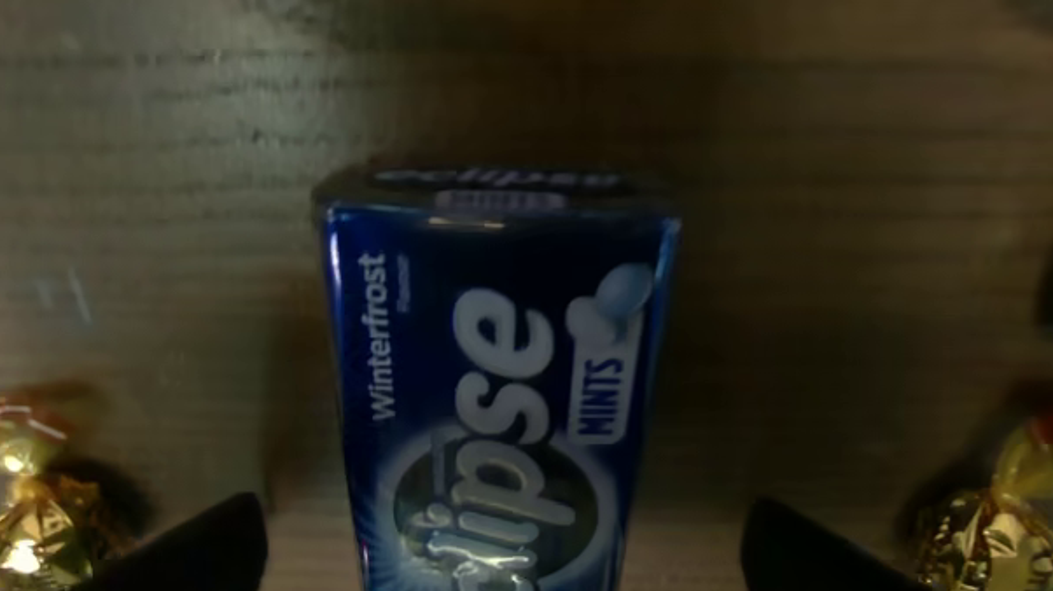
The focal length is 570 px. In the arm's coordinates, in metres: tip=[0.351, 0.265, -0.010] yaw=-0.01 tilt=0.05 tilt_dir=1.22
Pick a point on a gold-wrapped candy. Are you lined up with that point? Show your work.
Gold-wrapped candy: pixel (992, 553)
Going straight down, the gripper lands at: (510, 495)
Error right in the image ≈ 0.079 m
Error up in the image ≈ -0.003 m
Image right, in the arm's axes = (cos(yaw), sin(yaw)) = (cos(-0.01), sin(-0.01)) = (1.000, -0.010)
Image up, in the arm's axes = (-sin(yaw), cos(yaw)) = (0.010, 1.000)
Move = error right × image right + error up × image up = 0.079 × (1.000, -0.010) + (-0.003) × (0.010, 1.000) = (0.079, -0.004) m
Target = tip + move = (0.351, 0.265) + (0.079, -0.004) = (0.430, 0.261) m
Length of the move = √(0.079² + (-0.004)²) = 0.079 m
Lined up (within 0.02 m)? 0.079 ≥ 0.02, so no
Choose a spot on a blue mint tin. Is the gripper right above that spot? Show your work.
Blue mint tin: pixel (499, 264)
Going straight down, the gripper lands at: (510, 495)
Error right in the image ≈ -0.001 m
Error up in the image ≈ 0.049 m
Image right, in the arm's axes = (cos(yaw), sin(yaw)) = (cos(-0.01), sin(-0.01)) = (1.000, -0.010)
Image up, in the arm's axes = (-sin(yaw), cos(yaw)) = (0.010, 1.000)
Move = error right × image right + error up × image up = -0.001 × (1.000, -0.010) + 0.049 × (0.010, 1.000) = (-0.001, 0.049) m
Target = tip + move = (0.351, 0.265) + (-0.001, 0.049) = (0.350, 0.314) m
Length of the move = √((-0.001)² + 0.049²) = 0.049 m
Lined up (within 0.02 m)? 0.049 ≥ 0.02, so no
